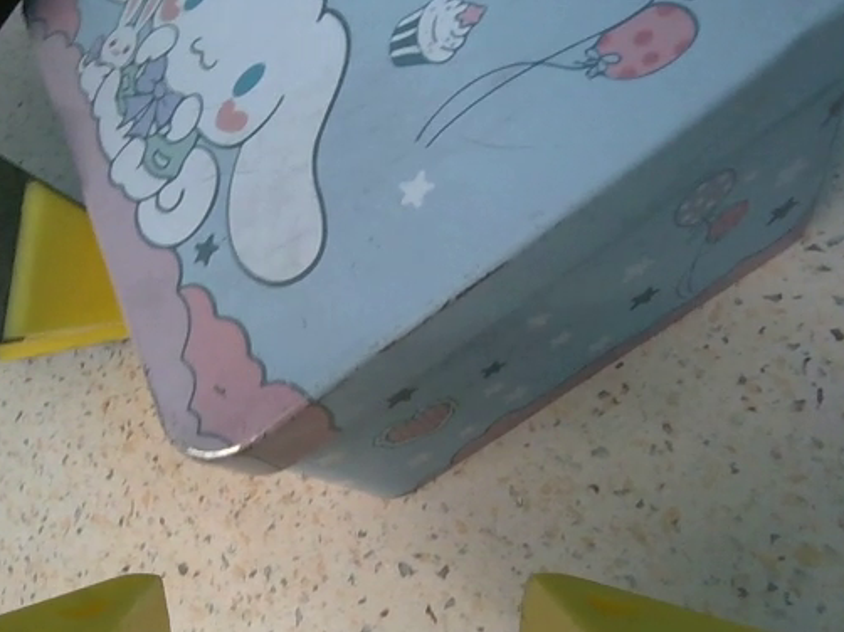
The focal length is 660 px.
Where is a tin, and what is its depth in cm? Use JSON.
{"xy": [466, 204], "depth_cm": 9.8}
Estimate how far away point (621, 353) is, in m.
0.15
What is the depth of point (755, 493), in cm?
13.2
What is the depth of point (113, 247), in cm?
13.6
